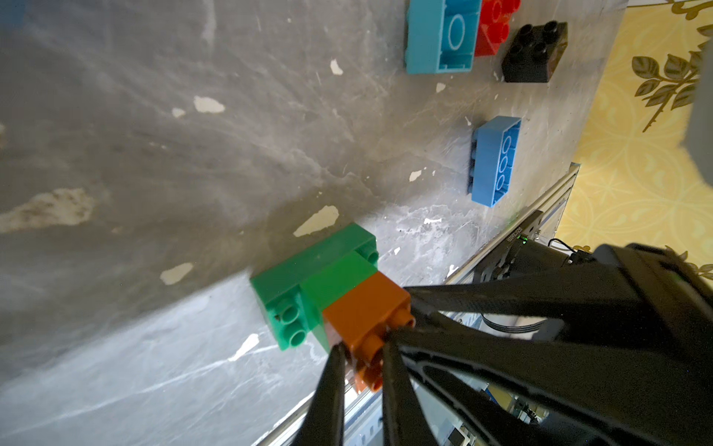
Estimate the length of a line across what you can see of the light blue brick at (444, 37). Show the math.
Actual size ≈ 3.5 cm
Edges: (407, 37), (476, 37)
Size in pixels = 476 - 407 = 69 px
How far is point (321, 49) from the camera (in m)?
0.100
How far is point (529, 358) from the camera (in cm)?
9.0
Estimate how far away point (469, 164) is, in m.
0.214
